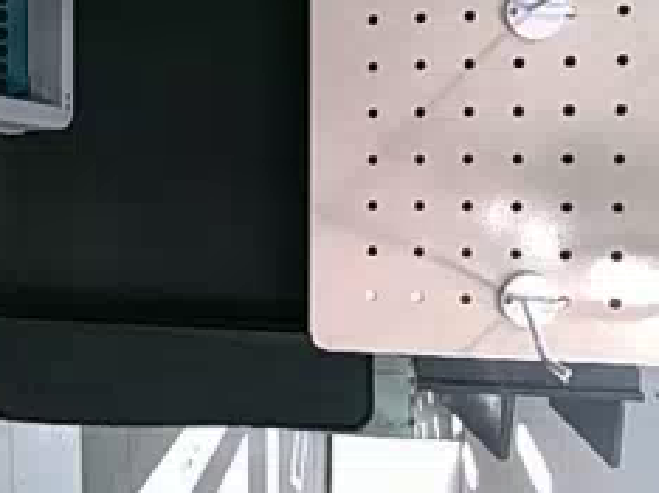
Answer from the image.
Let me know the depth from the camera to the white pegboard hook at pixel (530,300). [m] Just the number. 0.368
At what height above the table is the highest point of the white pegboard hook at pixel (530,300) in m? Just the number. 0.078
